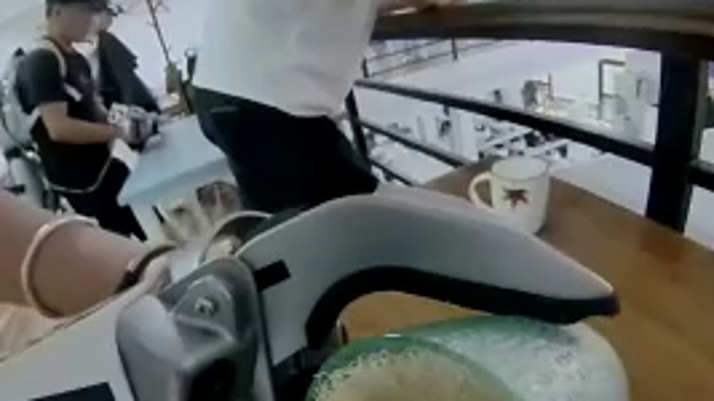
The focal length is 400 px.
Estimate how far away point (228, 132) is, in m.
0.966
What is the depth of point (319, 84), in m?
0.908
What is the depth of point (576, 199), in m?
0.576
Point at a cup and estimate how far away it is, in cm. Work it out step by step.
Location: (517, 183)
Opposite edges: (486, 171), (546, 201)
Size in pixels = √((546 - 486)² + (201 - 171)²) = 67 px
Actual size ≈ 8.7 cm
Depth = focal length · actual size / size in pixels = 400 · 8.7 / 67 = 51.9 cm
